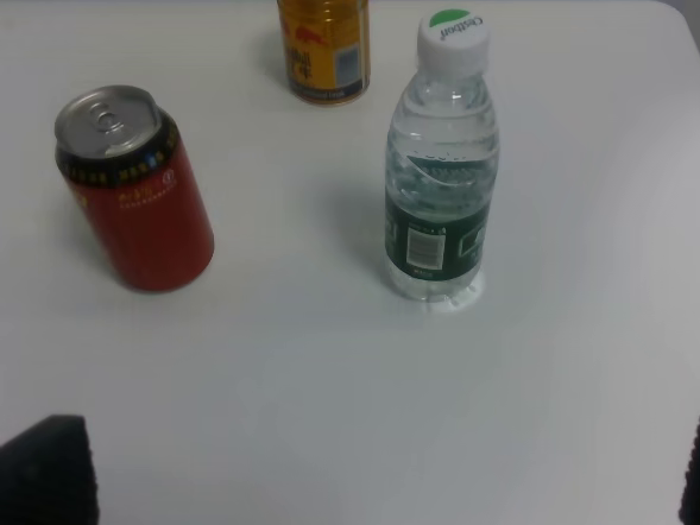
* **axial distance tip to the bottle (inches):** 9.8
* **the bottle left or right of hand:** right
